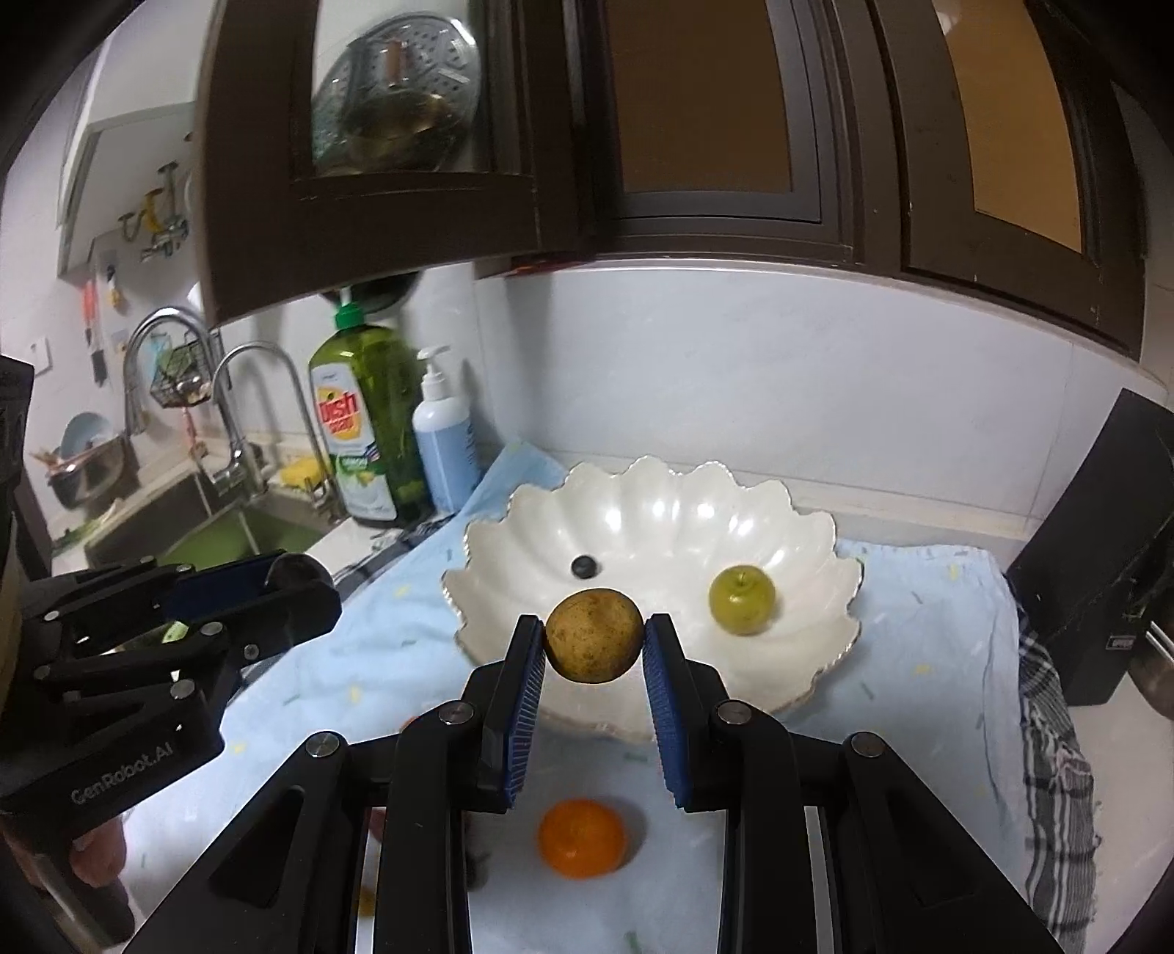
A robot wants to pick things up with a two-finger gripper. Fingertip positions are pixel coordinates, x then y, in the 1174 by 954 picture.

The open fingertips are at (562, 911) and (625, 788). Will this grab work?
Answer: Yes

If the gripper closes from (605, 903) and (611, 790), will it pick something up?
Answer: Yes

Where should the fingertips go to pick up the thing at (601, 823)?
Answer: [[522, 859], [642, 823]]

